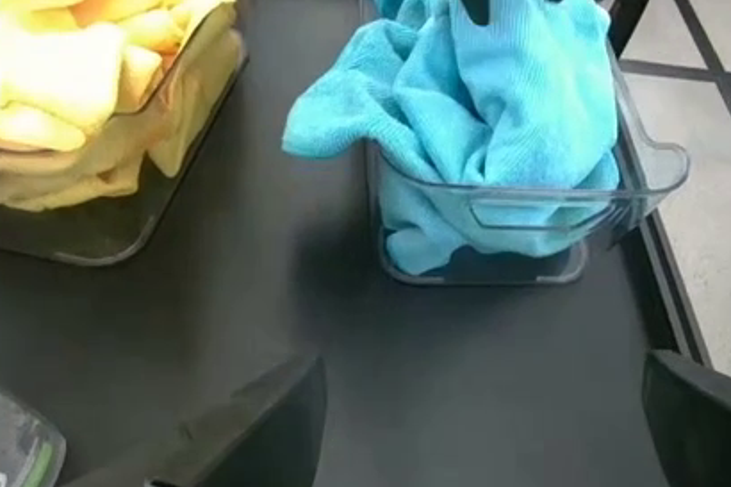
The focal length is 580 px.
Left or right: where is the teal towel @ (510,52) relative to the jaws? right
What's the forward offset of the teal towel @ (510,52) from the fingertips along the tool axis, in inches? 8
